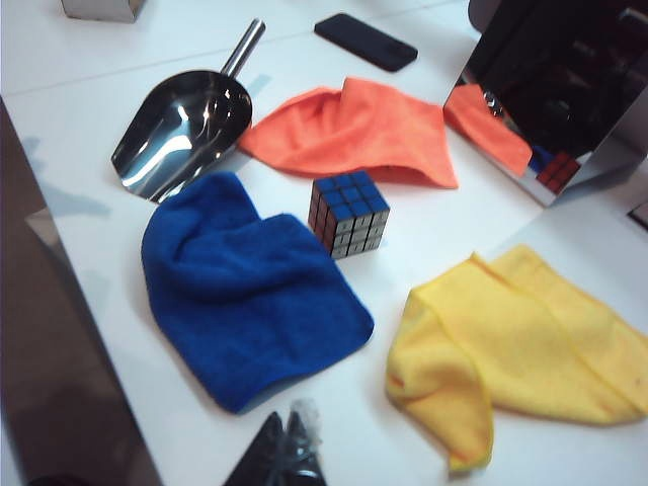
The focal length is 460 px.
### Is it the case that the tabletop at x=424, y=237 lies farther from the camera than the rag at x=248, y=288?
Yes.

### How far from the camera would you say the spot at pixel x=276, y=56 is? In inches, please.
27.1 inches.

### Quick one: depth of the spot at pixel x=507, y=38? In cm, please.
55.1 centimetres.

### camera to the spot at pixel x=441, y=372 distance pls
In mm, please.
350 millimetres.

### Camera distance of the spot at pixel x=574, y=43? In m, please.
0.493 metres.

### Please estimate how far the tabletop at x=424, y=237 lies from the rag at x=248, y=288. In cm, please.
20.4 centimetres.

